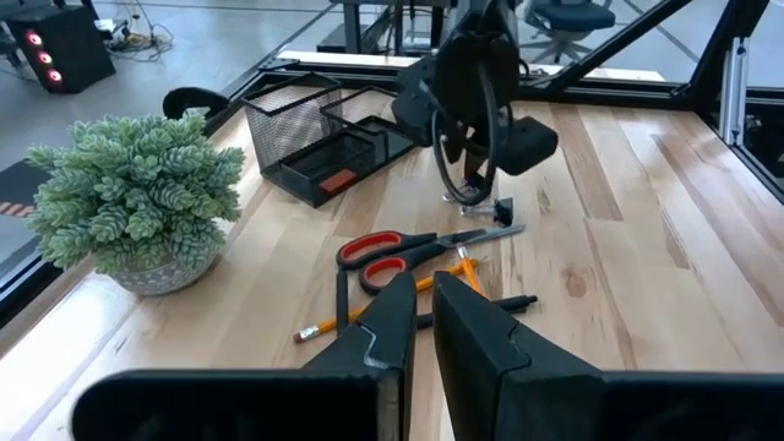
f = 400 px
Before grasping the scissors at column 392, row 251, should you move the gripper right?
no
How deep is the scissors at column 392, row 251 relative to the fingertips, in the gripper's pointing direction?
25.3 centimeters
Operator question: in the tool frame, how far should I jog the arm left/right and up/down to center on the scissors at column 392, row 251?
left: 1.3 centimeters, then down: 10.0 centimeters
